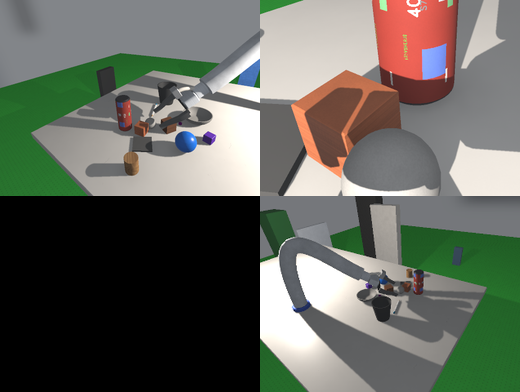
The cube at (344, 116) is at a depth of 0.140 metres.
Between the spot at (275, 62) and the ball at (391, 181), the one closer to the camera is the ball at (391, 181).
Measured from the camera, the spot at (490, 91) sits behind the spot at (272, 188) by 0.055 metres.
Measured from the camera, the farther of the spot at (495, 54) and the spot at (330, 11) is the spot at (330, 11).
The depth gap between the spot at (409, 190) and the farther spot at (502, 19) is 0.189 metres.
